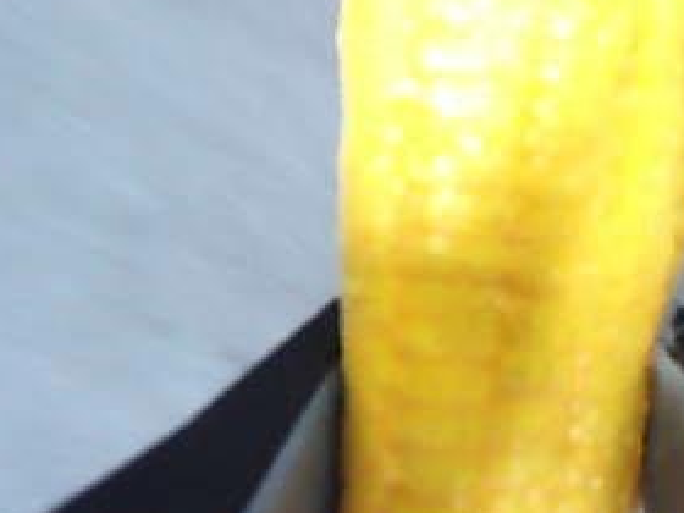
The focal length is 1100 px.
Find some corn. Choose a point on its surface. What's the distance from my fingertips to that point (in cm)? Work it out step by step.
Where the fingertips would meet: at (499, 325), depth ≈ 13.4 cm
Corn: at (526, 8), depth ≈ 9.8 cm
Ahead = object depth − fingertip depth = 9.8 − 13.4 = -3.6 cm
Right of the fingertips ≈ 0.2 cm
Down from the fingertips ≈ -3.5 cm
Straight-line distance = √(ahead² + right² + down²) = √((-3.6)² + 0.2² + (-3.5)²) = 5.0 cm
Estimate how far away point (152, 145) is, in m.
0.192
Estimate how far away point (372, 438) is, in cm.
10.5
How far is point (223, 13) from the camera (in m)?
0.191
